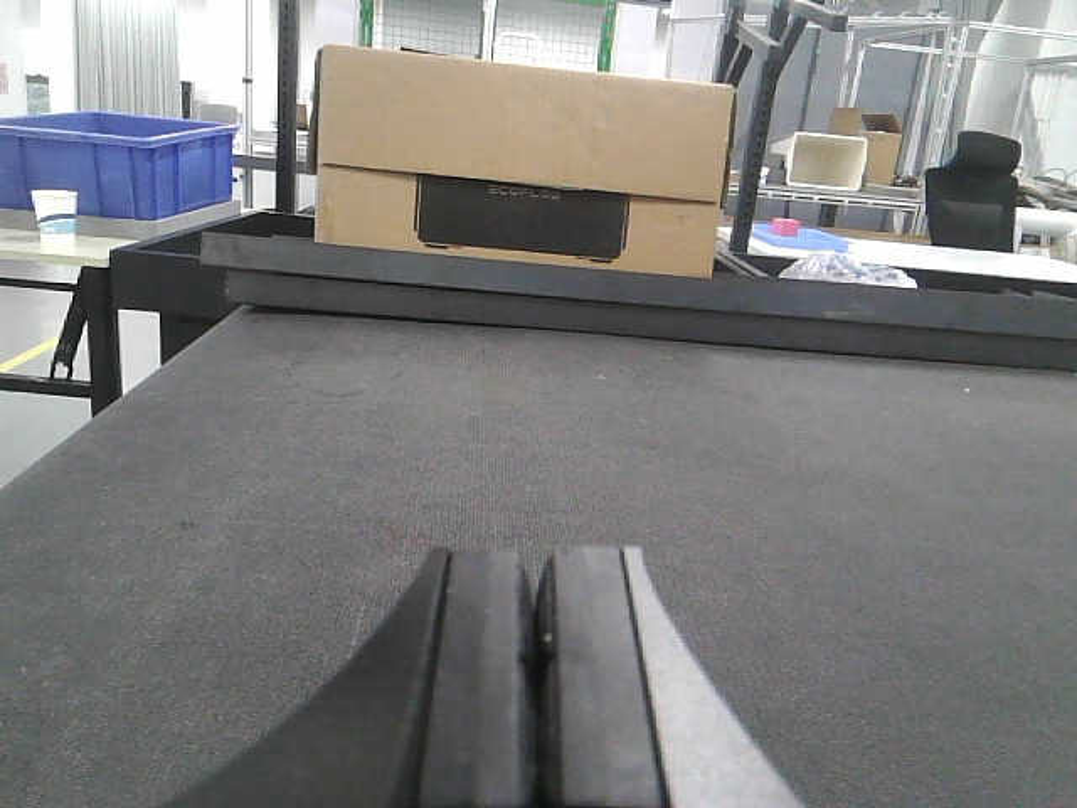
Find the distance between the blue bin near (116, 164) and the camera.
Answer: 1.41 meters
How wide is the cardboard box near (514, 155) from the gripper's point of view?
Answer: 0.21 meters
Next: overall length of the cardboard box near (514, 155).
Answer: 0.46 meters
Need depth of the cardboard box near (514, 155) from the camera.
Answer: 0.91 meters
